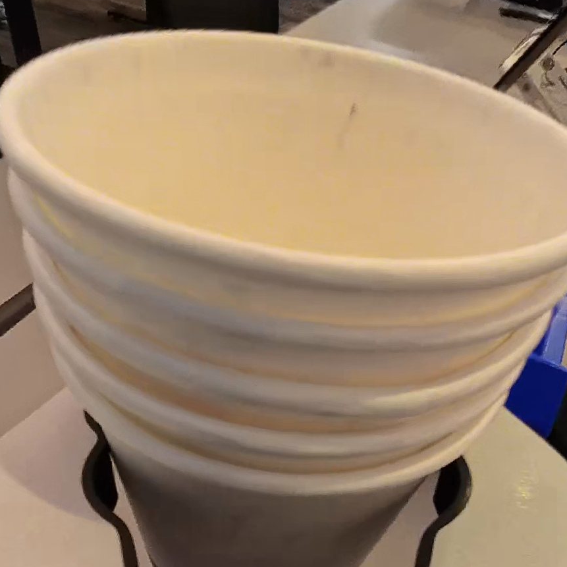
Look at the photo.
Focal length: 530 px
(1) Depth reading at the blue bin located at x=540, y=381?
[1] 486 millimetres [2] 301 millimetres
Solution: 2
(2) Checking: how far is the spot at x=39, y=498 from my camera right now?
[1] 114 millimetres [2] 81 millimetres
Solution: 2
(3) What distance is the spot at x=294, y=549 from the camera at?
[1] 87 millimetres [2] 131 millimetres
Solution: 1
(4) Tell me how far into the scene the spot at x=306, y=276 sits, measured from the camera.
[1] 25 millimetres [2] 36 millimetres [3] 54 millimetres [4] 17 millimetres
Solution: 3
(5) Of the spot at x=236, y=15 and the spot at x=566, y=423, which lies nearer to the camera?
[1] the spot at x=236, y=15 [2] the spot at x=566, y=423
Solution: 2
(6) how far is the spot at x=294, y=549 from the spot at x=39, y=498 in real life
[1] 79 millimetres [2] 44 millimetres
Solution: 2
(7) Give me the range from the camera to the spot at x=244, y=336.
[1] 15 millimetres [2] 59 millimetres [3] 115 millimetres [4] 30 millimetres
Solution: 2
